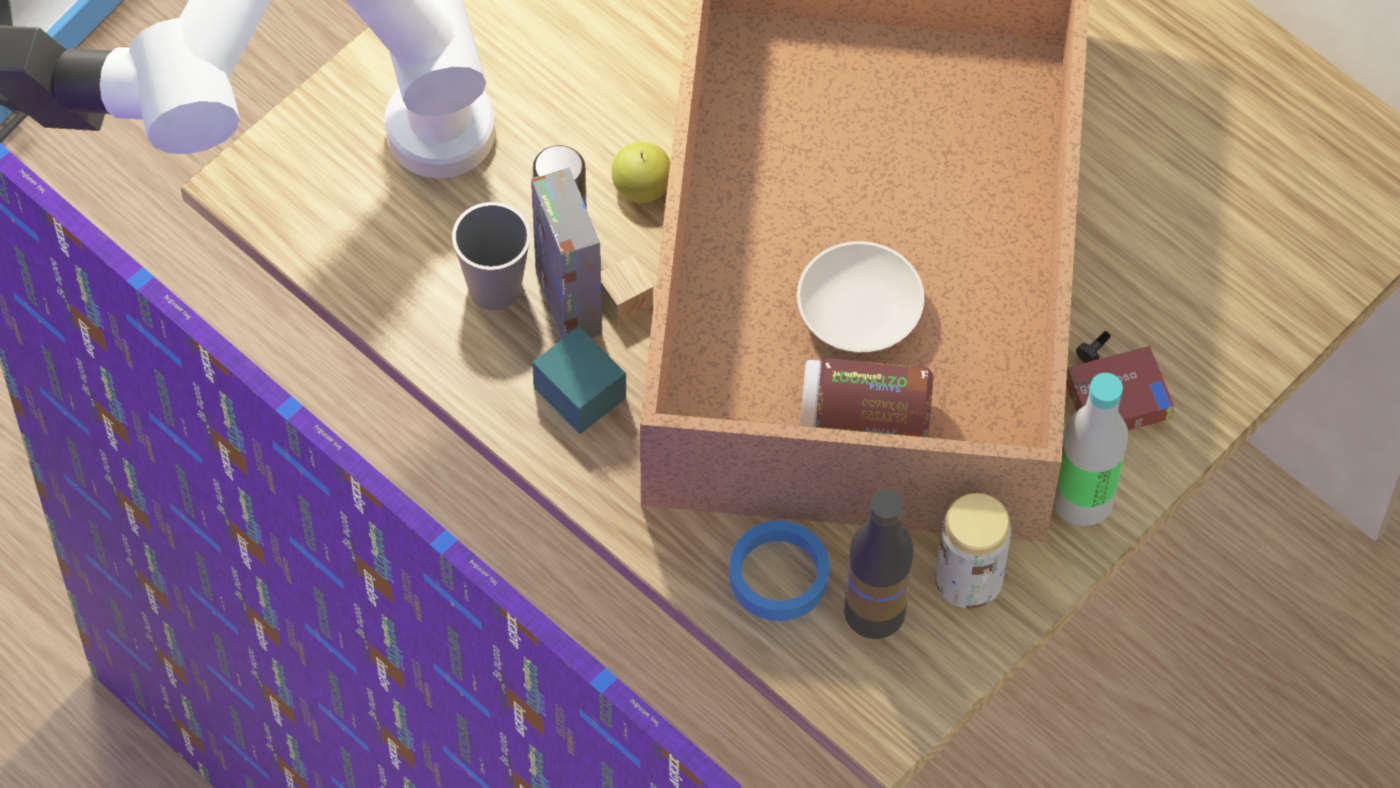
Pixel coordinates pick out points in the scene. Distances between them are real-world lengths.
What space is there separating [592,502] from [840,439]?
292mm

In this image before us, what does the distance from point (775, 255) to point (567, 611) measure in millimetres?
855

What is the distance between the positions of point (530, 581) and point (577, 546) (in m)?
0.073

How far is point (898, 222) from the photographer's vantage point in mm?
4155

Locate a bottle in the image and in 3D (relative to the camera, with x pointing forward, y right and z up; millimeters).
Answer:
[1092, 455], at (3870, 374, -59)

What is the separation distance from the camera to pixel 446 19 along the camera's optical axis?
4.027 metres

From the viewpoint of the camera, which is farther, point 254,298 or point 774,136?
point 254,298

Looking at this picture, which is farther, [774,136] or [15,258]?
[774,136]

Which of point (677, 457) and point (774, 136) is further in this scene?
point (774, 136)

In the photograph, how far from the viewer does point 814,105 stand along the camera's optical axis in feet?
13.849

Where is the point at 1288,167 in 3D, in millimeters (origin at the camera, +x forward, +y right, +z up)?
(4195, 608, 234)

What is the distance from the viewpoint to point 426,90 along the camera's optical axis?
13.251 ft

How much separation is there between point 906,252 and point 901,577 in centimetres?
44.3

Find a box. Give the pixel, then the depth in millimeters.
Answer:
[579, 380], 4005 millimeters

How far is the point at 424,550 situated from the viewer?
352.3 cm

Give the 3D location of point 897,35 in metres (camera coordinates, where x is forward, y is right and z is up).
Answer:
(4.264, 0.207, 0.376)

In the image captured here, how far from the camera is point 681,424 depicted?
3852 mm

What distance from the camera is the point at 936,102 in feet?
13.860

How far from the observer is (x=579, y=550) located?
4.891 metres
